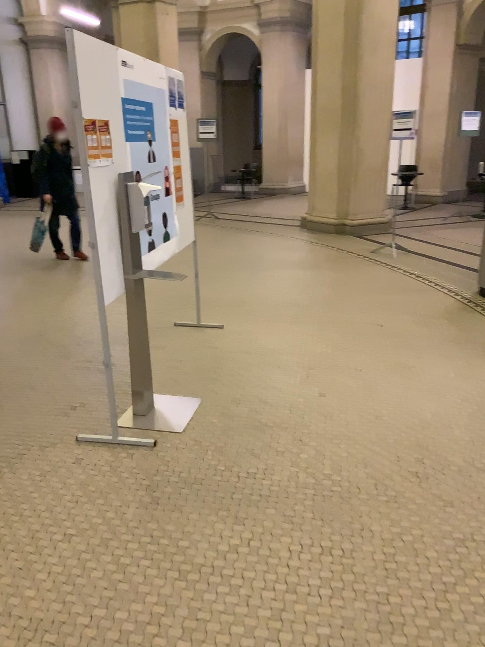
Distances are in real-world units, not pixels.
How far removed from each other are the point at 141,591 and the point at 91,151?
1.84 m

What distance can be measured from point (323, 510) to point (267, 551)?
336 mm

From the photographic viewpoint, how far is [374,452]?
2668 millimetres

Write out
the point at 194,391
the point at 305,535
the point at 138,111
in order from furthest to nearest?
the point at 194,391, the point at 138,111, the point at 305,535

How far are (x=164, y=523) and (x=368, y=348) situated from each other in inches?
87.1

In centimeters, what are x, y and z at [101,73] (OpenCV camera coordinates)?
(-64, -110, 243)

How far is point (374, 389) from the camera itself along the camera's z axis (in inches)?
131

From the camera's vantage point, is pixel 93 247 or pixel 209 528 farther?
pixel 93 247

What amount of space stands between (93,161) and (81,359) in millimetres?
1807

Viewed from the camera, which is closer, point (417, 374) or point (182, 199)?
point (417, 374)

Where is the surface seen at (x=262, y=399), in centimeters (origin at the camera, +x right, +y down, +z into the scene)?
(13, 50, 323)

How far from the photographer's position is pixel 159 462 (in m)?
2.62

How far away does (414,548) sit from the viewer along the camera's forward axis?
6.72 feet

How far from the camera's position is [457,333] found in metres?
4.25

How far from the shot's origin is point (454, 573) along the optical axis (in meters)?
1.93

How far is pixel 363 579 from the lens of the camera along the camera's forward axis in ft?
6.27

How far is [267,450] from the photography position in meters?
2.72

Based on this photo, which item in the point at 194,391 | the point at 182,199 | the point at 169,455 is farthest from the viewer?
the point at 182,199

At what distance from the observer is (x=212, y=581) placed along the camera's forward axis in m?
1.91

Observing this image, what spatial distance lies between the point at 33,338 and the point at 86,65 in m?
2.48

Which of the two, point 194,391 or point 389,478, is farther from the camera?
point 194,391

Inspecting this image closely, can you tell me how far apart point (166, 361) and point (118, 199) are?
1.45 meters

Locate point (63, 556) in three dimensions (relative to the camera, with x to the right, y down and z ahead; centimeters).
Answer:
(-68, 91, 204)
